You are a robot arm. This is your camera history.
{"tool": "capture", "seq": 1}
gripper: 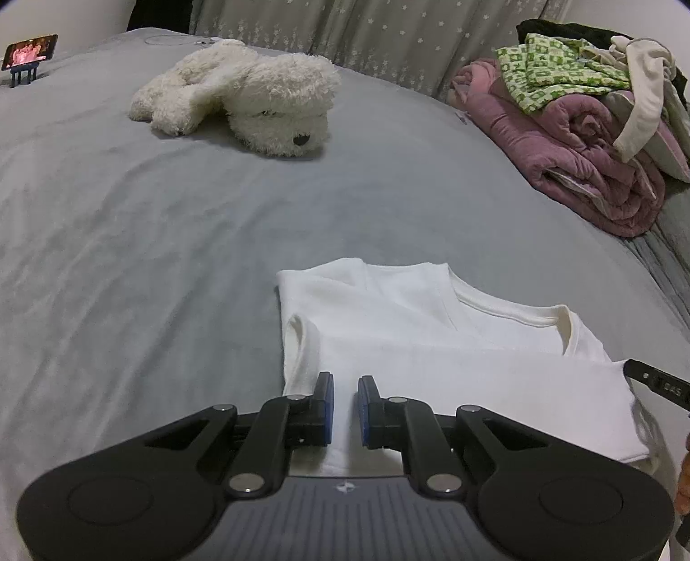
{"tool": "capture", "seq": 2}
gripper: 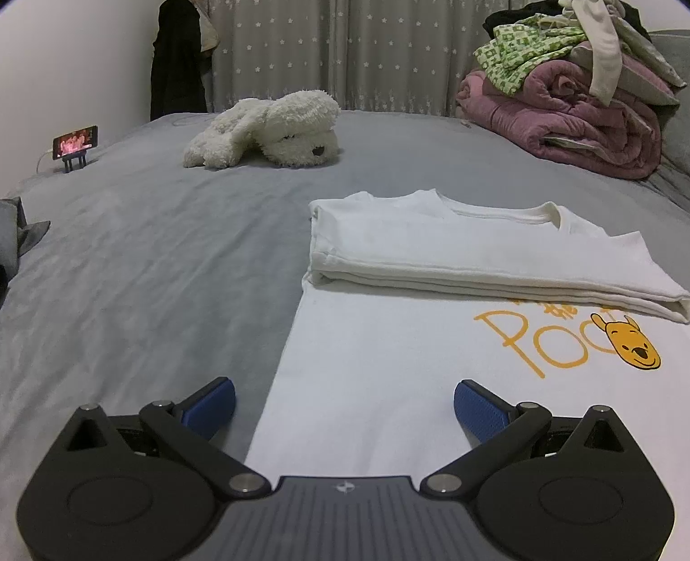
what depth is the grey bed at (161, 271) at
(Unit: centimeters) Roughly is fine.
23
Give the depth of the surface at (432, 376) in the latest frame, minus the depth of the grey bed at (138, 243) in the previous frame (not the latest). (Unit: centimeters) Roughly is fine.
-5
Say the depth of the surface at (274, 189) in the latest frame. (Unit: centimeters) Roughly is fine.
38
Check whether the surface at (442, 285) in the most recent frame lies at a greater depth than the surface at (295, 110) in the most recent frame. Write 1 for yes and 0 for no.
0
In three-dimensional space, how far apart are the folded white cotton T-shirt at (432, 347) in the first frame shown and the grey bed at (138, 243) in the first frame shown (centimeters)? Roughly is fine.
21
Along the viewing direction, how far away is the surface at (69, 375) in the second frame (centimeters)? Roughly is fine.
14
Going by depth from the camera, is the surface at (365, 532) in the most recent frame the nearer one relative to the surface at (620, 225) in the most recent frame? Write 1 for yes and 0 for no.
1
